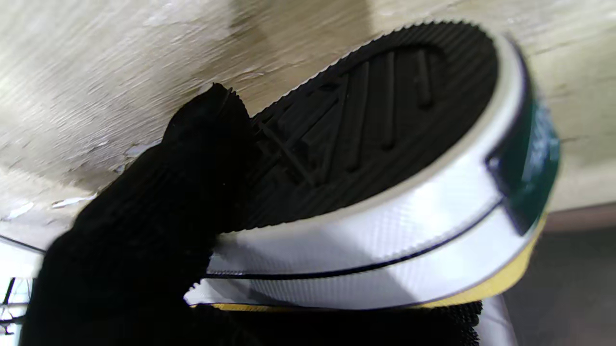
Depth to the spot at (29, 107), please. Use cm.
12.3 cm
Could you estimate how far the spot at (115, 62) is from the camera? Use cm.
10.3 cm
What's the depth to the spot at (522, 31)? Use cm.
9.6 cm
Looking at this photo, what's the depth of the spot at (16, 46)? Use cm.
9.3 cm
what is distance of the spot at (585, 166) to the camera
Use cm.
20.7 cm
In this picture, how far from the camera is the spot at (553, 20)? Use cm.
9.2 cm
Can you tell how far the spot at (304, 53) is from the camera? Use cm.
10.3 cm
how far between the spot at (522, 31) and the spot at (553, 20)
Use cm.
0.9 cm
